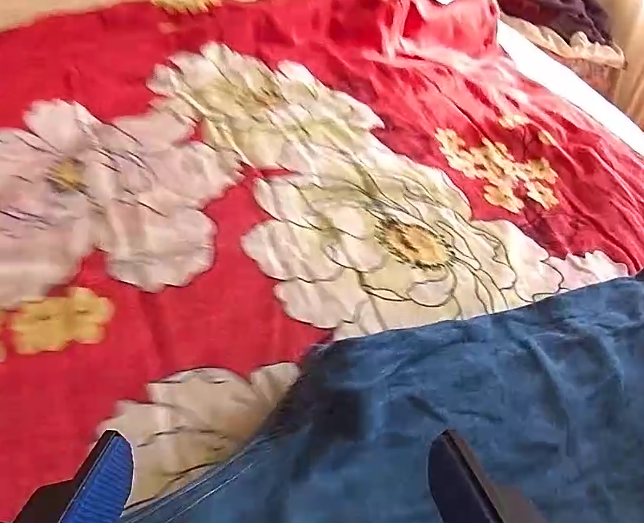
Prompt: Guess how far pixel (503, 291) is from the lens. (Unit: centimeters) No need to be exact. Answer in a sentence.
Response: Pixel (503, 291) sits 25 cm from the camera.

Prompt: How much distance separates the camera from pixel (501, 141) in centimeters? No need to be exact. Answer in a sentence.
Response: The camera is separated from pixel (501, 141) by 37 cm.

Prompt: Tell me how much more distant pixel (50, 81) is than pixel (231, 259). (Unit: centimeters) No need to be exact. Answer in a sentence.
Response: Seen from the camera, pixel (50, 81) lies further off than pixel (231, 259) by about 6 cm.

Prompt: Could you estimate how far pixel (163, 319) is from the camera in centimeters? No need to be exact. Answer in a sentence.
Response: The distance between the lens and pixel (163, 319) is 20 cm.

Prompt: Please report the distance between the lens and pixel (189, 271). (Unit: centimeters) No need to be exact. Answer in a sentence.
Response: The z-distance from the camera to pixel (189, 271) is 21 cm.

Prompt: Say the depth of pixel (599, 429). (Unit: centimeters) No need to be exact. Answer in a sentence.
Response: The camera is separated from pixel (599, 429) by 19 cm.

Prompt: I need the actual distance from pixel (189, 271) to pixel (163, 319), not the on-screen one. (Unit: centimeters) No need to be exact. Answer in a sentence.
Response: In the real scene, pixel (189, 271) and pixel (163, 319) are separated by 3 cm, point to point.

